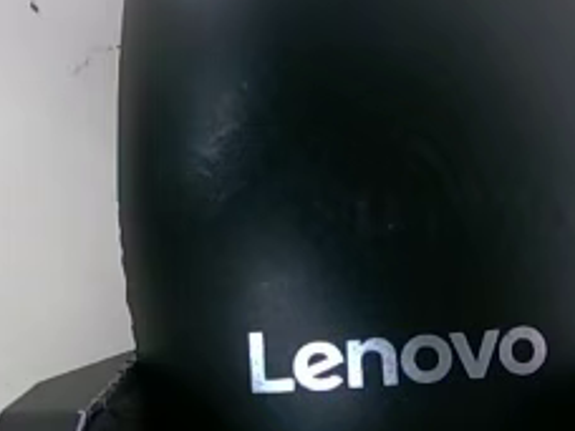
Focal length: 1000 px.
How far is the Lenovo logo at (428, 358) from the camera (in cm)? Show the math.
Physical size ≈ 2.6 cm
Opposite edges: (251, 363), (546, 355)
Apparent size = √((546 − 251)² + (363 − 355)²) = 295 px
Distance from the camera = focal length × physical size ÷ apparent size = 1000 × 2.6 ÷ 295 = 8.8 cm
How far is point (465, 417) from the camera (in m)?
0.086
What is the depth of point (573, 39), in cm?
10.0
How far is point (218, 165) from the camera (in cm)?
9.4
